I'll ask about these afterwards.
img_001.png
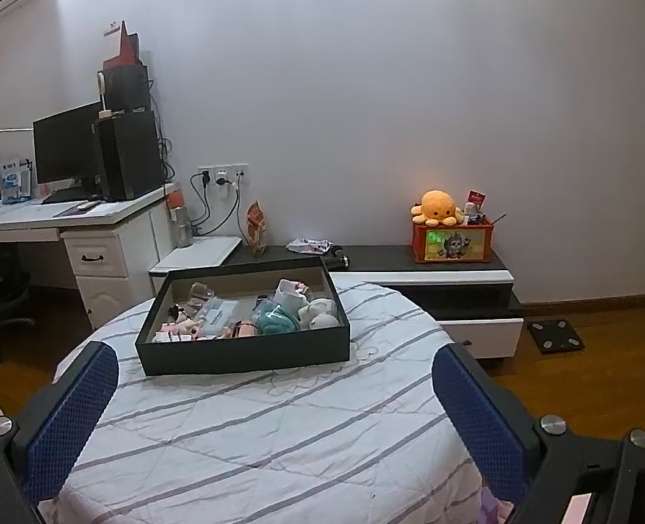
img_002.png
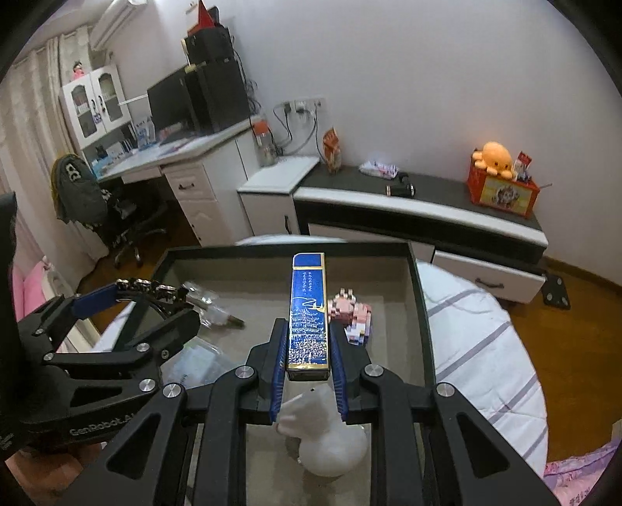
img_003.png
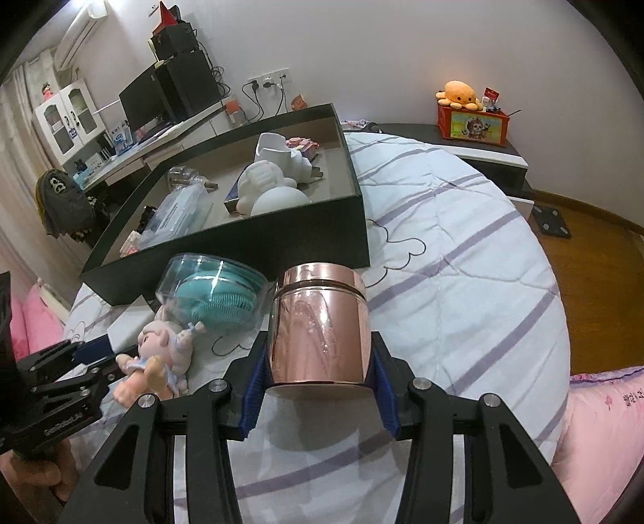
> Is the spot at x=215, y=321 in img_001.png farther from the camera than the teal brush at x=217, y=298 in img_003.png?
yes
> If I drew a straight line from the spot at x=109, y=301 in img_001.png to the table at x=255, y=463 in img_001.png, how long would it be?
around 4.2 ft
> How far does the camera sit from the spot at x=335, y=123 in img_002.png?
around 3.4 ft
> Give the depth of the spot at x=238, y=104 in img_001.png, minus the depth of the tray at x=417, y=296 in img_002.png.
4.3 ft
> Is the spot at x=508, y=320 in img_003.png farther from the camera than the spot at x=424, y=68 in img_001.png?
no
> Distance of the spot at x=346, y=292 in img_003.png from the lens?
around 0.3 ft
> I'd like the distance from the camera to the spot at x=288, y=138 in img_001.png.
around 5.1 ft
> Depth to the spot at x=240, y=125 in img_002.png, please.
around 3.3 ft
